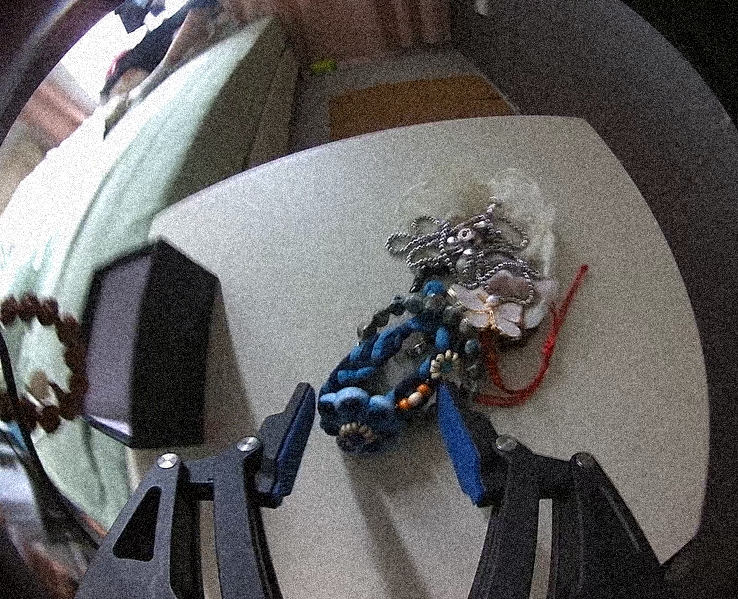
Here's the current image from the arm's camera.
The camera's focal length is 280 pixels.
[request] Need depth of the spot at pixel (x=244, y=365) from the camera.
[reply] 0.156 m
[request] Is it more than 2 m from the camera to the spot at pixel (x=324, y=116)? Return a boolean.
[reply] False
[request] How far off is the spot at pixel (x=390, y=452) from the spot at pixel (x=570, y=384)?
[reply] 0.098 m
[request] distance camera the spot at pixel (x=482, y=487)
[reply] 0.063 m
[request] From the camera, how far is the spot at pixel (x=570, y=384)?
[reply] 0.117 m
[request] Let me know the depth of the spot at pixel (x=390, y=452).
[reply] 0.127 m
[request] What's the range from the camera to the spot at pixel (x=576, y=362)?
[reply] 0.120 m
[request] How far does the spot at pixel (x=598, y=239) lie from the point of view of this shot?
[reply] 0.132 m
